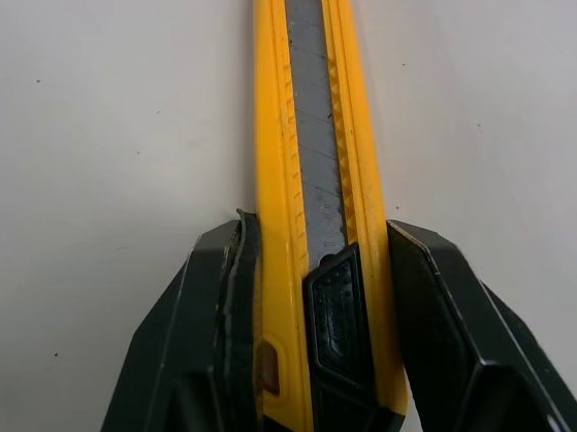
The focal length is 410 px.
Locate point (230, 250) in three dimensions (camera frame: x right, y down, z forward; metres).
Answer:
(-0.011, 0.006, 0.076)

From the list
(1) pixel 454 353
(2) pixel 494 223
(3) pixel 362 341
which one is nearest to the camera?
(1) pixel 454 353

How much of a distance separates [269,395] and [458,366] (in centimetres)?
3.9

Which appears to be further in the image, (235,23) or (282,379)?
(235,23)

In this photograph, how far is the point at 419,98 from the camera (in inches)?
4.52

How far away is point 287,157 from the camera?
98mm

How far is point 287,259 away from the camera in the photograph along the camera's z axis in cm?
8.9

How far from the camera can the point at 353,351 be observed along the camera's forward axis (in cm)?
8.1

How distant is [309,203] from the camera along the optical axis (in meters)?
0.095

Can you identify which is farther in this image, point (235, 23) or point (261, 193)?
point (235, 23)

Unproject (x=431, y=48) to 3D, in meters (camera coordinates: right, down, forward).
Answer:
(0.043, -0.050, 0.119)

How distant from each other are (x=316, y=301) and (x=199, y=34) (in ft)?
0.307

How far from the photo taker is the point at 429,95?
4.53 inches

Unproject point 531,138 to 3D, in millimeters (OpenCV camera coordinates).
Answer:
(69, -22, 111)

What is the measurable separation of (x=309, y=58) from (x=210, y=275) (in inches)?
2.78

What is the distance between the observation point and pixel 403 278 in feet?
0.261

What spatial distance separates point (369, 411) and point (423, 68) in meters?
0.094

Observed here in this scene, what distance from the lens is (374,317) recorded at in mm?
82

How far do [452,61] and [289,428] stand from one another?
0.108m

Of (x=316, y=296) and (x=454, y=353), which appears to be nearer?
(x=454, y=353)

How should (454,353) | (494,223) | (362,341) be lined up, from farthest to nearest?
(494,223) > (362,341) > (454,353)

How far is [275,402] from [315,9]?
103 mm

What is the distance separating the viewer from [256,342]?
0.215 feet
